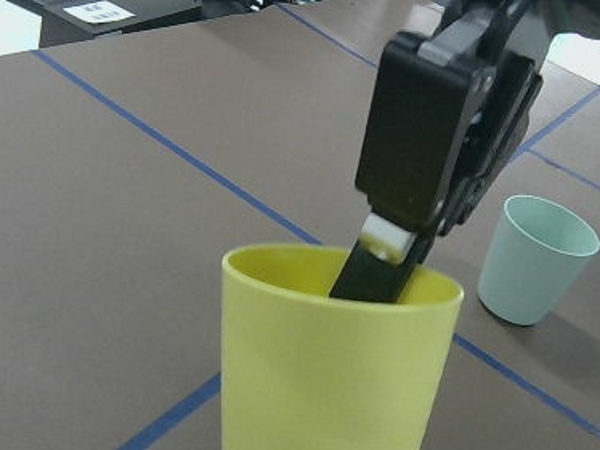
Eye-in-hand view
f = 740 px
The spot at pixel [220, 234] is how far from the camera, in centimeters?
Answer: The depth is 58.3 centimeters.
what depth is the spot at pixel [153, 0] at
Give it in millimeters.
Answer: 1027 millimeters.
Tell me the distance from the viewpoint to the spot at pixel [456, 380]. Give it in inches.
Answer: The spot at pixel [456, 380] sits about 20.7 inches away.
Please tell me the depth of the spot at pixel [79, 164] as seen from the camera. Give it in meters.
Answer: I'd estimate 0.603 meters.
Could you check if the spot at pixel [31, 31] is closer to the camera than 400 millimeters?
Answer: No.
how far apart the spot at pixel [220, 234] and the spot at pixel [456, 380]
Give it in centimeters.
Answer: My estimate is 20.8 centimeters.
